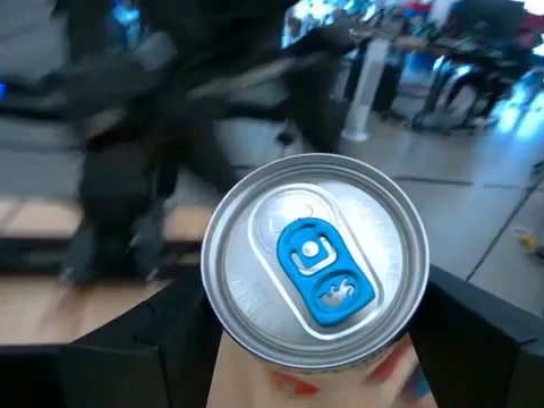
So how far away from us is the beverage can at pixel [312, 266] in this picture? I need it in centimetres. 8.4 centimeters
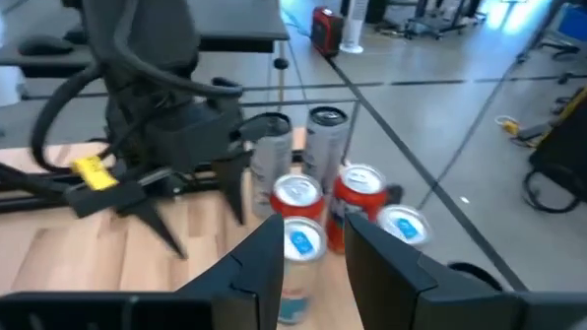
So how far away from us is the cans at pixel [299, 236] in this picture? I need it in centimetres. 30.4 centimeters
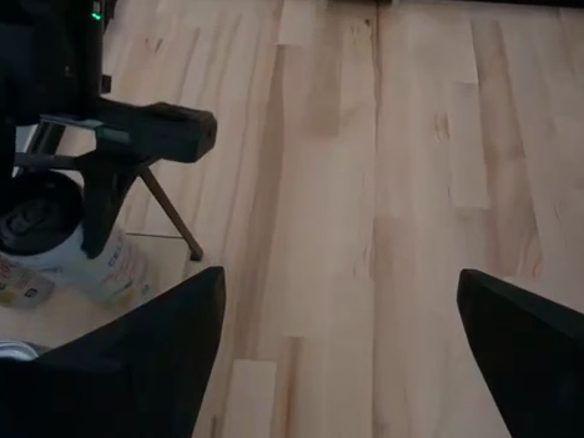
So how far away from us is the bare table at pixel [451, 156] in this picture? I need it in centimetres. 48.3 centimeters
